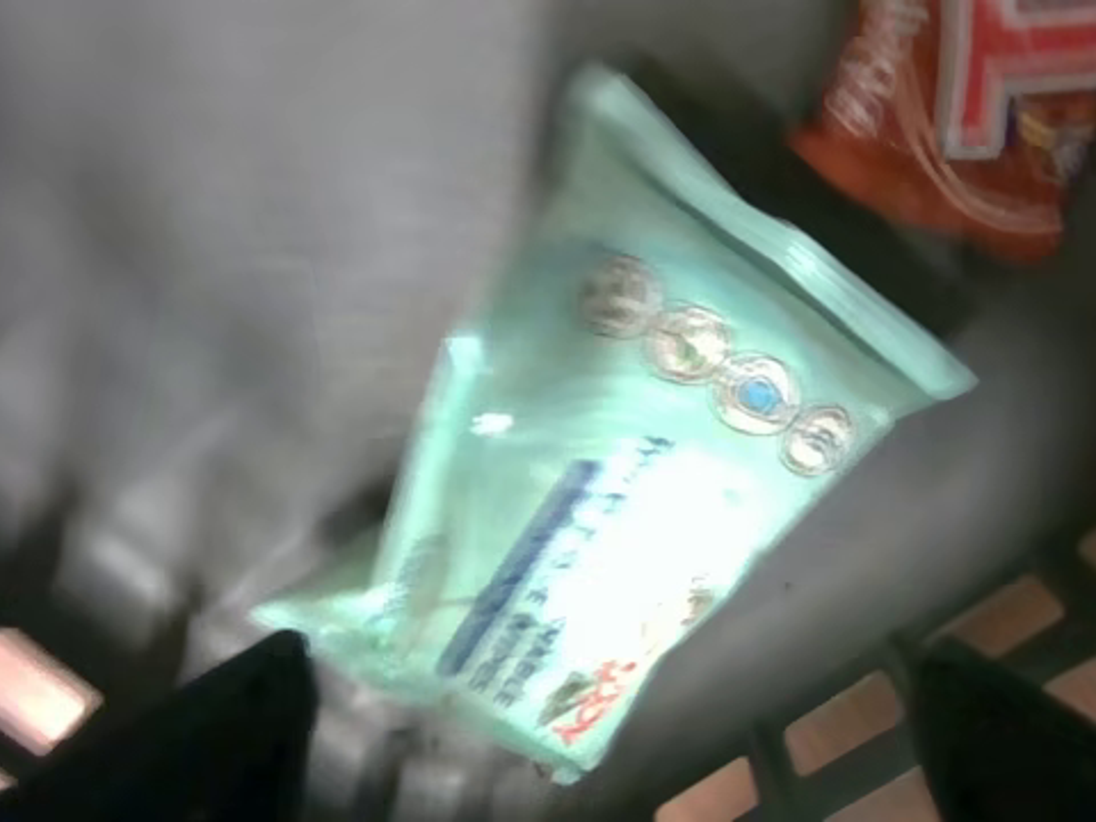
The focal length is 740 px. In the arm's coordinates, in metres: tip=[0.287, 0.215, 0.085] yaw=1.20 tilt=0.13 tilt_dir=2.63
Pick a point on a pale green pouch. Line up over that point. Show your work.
Pale green pouch: pixel (626, 460)
Where the gripper would land: (599, 523)
Gap right in the image: about 0.005 m
Gap up in the image: about 0.013 m
Image right, in the arm's axes = (cos(yaw), sin(yaw)) = (cos(1.20), sin(1.20)) = (0.362, 0.932)
Image up, in the arm's axes = (-sin(yaw), cos(yaw)) = (-0.932, 0.362)
Move = gap right * image right + gap up * image up = 0.005 * (0.362, 0.932) + 0.013 * (-0.932, 0.362) = (-0.010, 0.009) m
New position = tip + move = (0.287, 0.215) + (-0.010, 0.009) = (0.277, 0.224) m
Length of the move = sqrt((-0.010)^2 + 0.009^2) = 0.013 m
Lined up already (within 0.02 m)? 0.013 < 0.02, so yes
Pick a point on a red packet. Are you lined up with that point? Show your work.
Red packet: pixel (969, 94)
Where the gripper would land: (599, 523)
Gap right in the image: about 0.060 m
Gap up in the image: about 0.074 m
Image right, in the arm's axes = (cos(yaw), sin(yaw)) = (cos(1.20), sin(1.20)) = (0.362, 0.932)
Image up, in the arm's axes = (-sin(yaw), cos(yaw)) = (-0.932, 0.362)
Move = gap right * image right + gap up * image up = 0.060 * (0.362, 0.932) + 0.074 * (-0.932, 0.362) = (-0.047, 0.083) m
New position = tip + move = (0.287, 0.215) + (-0.047, 0.083) = (0.240, 0.298) m
Length of the move = sqrt((-0.047)^2 + 0.083^2) = 0.095 m
Lined up (within 0.02 m)? 0.095 >= 0.02, so no
